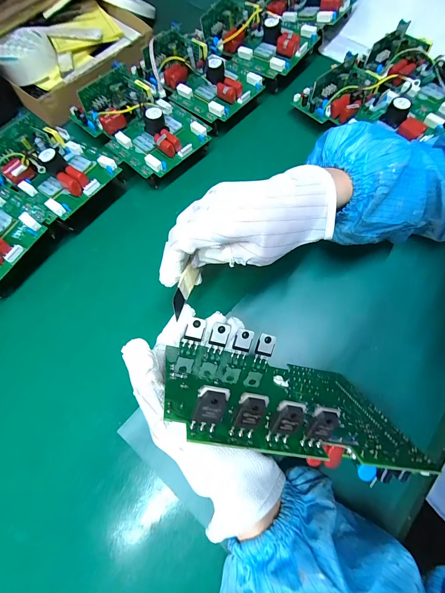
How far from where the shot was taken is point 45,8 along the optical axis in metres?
0.44

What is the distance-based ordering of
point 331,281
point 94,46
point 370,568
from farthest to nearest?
point 94,46 → point 331,281 → point 370,568

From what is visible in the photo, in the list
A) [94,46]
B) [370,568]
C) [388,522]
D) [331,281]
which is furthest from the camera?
[94,46]

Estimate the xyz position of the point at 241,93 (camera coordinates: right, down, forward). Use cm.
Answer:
(2.7, -28.5, 39.9)

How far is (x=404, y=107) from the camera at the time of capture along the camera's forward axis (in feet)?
1.15

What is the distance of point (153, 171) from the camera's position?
0.35 metres

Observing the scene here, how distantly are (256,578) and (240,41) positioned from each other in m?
0.61

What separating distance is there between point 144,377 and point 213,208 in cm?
13.5

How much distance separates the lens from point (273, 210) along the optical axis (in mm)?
217

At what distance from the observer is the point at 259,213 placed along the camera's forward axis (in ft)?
0.70

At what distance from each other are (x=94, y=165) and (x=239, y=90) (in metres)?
0.22

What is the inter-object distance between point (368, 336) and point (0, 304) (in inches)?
16.55

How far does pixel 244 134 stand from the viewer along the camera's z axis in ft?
1.40

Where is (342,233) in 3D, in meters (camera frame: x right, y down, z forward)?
(0.117, -0.062, 0.278)

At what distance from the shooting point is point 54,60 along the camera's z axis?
42.5cm

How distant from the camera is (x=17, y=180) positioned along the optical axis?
34.4 cm

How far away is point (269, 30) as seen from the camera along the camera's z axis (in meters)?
0.41

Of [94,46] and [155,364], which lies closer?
[155,364]

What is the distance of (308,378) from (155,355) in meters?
0.14

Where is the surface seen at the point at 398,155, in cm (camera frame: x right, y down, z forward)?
(14.7, -11.7, 23.7)

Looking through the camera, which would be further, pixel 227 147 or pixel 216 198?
pixel 227 147

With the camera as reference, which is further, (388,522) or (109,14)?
(109,14)

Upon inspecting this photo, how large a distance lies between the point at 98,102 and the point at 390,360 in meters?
0.49
